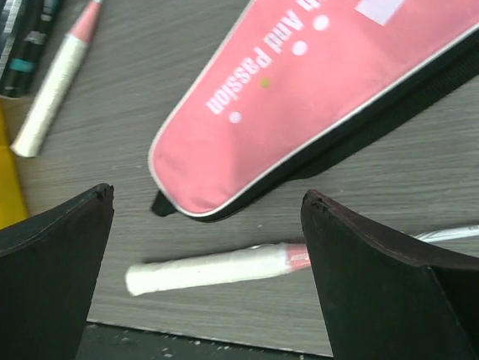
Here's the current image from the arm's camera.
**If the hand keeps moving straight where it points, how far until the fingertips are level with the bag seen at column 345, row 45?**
About 14.4cm.

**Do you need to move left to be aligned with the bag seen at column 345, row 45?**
No.

